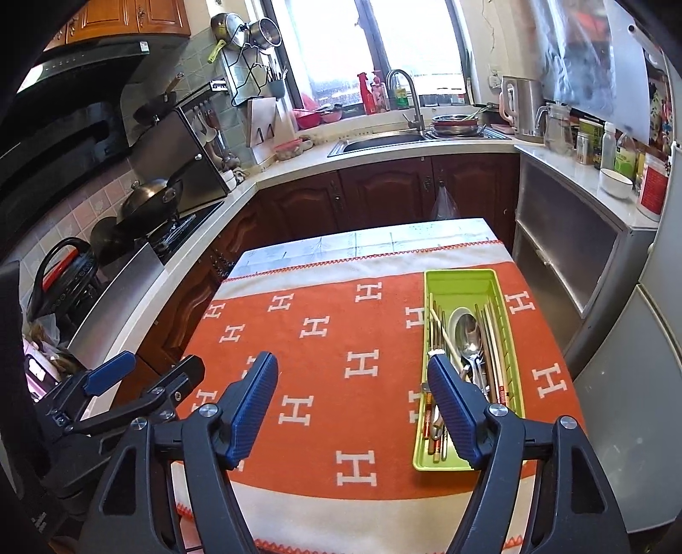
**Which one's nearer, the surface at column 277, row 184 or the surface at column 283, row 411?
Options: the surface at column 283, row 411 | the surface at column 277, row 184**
the surface at column 283, row 411

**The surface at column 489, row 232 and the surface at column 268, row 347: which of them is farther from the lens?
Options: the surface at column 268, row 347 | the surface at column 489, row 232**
the surface at column 489, row 232

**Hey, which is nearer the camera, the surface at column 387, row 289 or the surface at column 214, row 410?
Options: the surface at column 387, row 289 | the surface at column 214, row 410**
the surface at column 214, row 410

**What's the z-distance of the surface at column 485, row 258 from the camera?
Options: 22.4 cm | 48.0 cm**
48.0 cm

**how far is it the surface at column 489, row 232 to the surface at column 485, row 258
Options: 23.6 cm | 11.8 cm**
11.8 cm

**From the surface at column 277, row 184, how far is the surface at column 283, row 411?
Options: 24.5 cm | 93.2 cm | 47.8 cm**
93.2 cm

